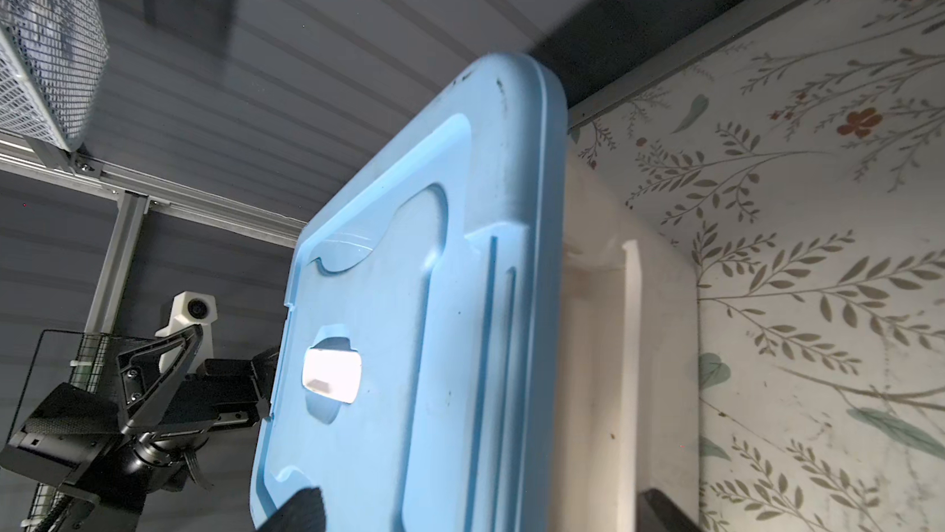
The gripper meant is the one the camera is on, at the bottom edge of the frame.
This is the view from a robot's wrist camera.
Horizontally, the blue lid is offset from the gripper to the left.
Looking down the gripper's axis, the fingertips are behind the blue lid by 7.7 centimeters.
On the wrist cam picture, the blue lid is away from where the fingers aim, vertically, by 3.4 centimeters up.
